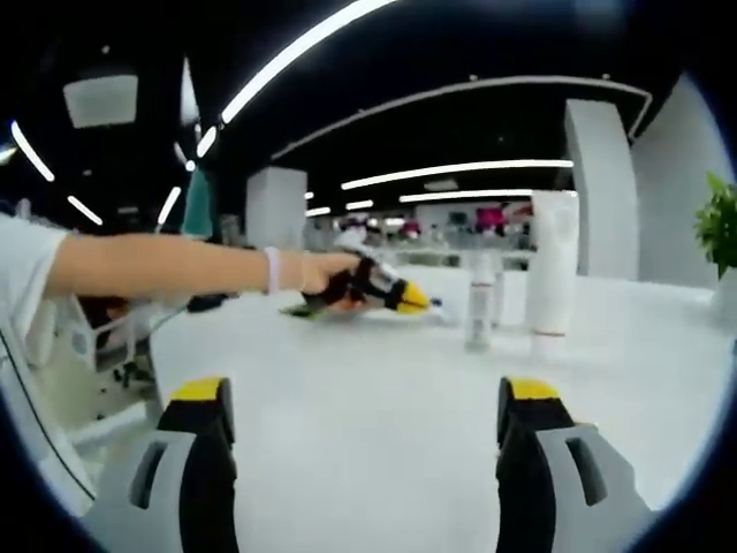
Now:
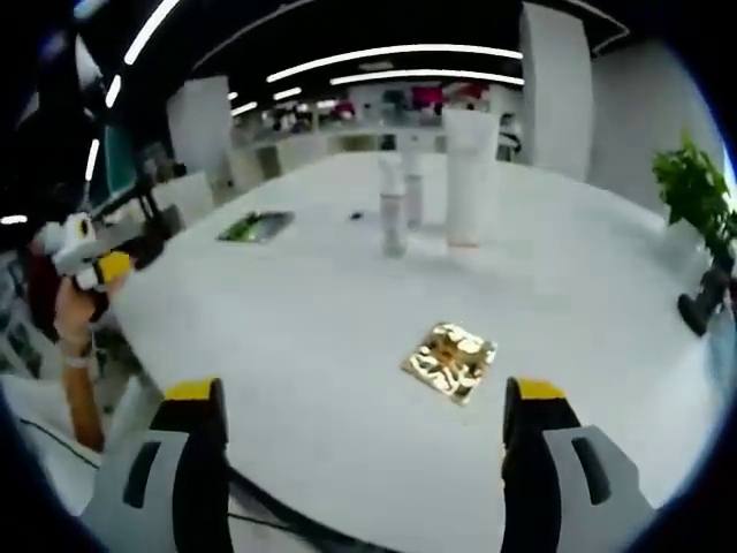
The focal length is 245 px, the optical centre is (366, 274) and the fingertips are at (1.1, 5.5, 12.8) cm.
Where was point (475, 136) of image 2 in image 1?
[560, 215]
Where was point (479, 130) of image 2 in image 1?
[564, 209]
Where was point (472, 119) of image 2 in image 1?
[557, 198]
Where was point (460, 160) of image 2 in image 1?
[549, 241]
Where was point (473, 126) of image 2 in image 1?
[558, 205]
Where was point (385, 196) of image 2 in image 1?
[475, 284]
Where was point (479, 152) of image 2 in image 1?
[565, 232]
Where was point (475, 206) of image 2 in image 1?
[563, 289]
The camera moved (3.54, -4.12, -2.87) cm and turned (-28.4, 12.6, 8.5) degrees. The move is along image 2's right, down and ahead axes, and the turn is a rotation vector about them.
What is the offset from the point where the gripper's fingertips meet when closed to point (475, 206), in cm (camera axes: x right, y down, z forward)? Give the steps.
Match in image 1: (563, 289)
Lens distortion: too large to triangulate
Estimated depth ≈ 24.0 cm
Right of the camera ≈ 11.7 cm
Down from the camera ≈ -7.4 cm
Offset = (right, down, depth) − fingertips = (11.7, -7.4, 24.0) − (1.1, 5.5, 12.8) = (10.6, -12.9, 11.2) cm
If I closed now, would that point be between the fingertips? no
